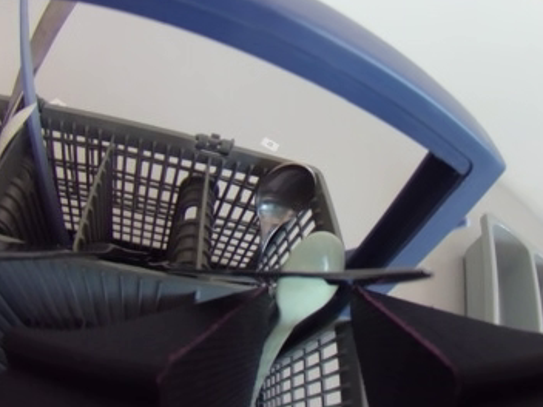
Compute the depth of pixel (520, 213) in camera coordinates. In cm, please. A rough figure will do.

It's 54 centimetres away.

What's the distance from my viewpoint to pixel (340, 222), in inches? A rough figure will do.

13 inches from the camera.

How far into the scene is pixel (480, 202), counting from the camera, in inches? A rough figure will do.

That's 19 inches.

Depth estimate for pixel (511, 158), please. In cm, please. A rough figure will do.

Roughly 54 centimetres.

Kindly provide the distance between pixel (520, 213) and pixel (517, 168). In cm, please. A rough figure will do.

It comes to 9 centimetres.

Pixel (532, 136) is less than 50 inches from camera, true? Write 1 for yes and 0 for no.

1

